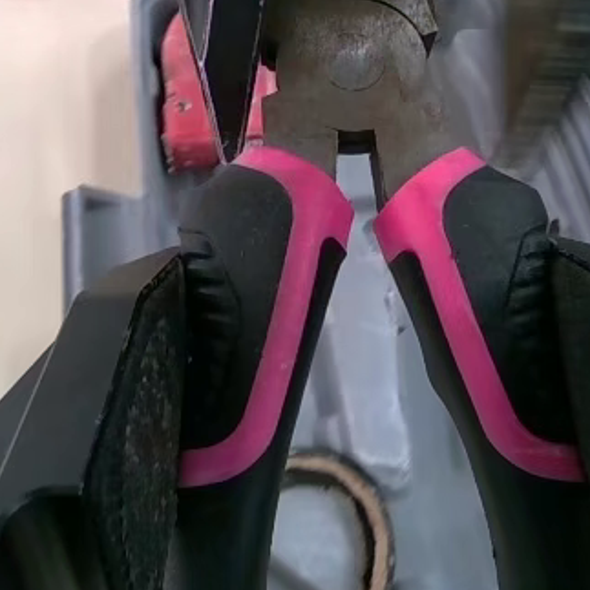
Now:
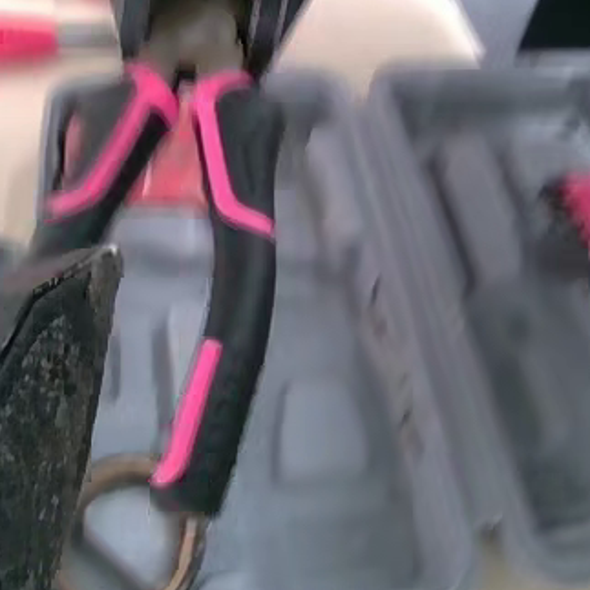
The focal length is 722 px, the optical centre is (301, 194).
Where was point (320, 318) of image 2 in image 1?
hidden
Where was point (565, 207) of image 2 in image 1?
out of view
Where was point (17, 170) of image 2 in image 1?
[99, 89]
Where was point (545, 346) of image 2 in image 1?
out of view
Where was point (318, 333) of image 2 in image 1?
hidden
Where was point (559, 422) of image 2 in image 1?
out of view
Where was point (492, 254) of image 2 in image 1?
out of view
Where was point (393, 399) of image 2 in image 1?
out of view
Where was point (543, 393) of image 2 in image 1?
out of view
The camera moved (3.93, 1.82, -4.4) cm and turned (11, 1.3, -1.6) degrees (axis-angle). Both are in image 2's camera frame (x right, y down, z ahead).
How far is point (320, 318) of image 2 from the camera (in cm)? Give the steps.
Same point in image 1: hidden, so can't triangulate
Depth by eye: about 23.1 cm
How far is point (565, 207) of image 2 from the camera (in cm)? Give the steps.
Same point in image 1: out of view, so can't triangulate
Depth by eye: about 26.4 cm
